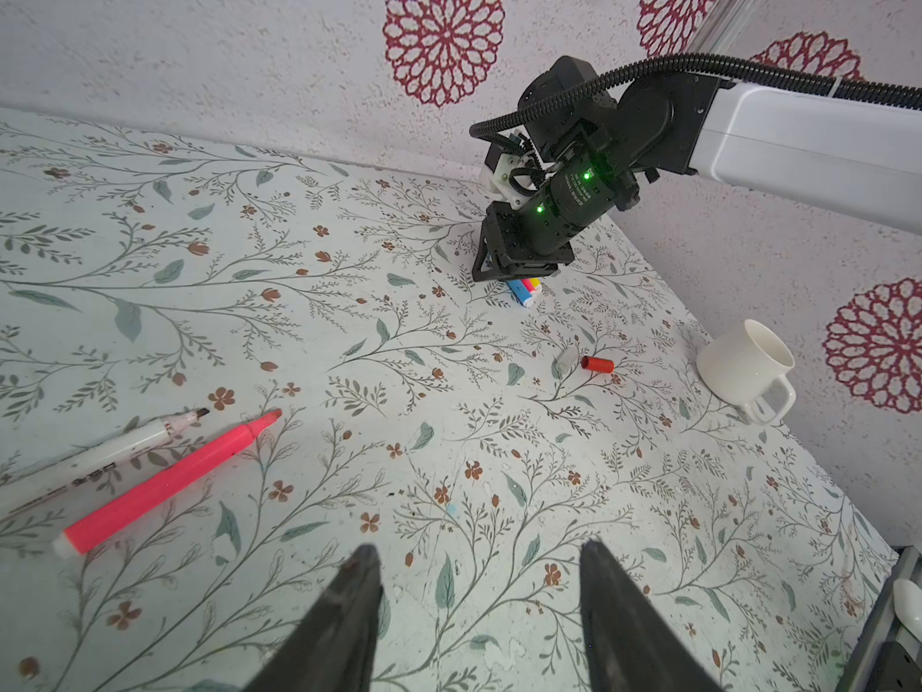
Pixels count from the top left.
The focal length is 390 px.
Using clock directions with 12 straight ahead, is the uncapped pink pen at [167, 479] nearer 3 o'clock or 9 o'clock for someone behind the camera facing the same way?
9 o'clock.
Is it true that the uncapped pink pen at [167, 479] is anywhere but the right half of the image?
Yes.
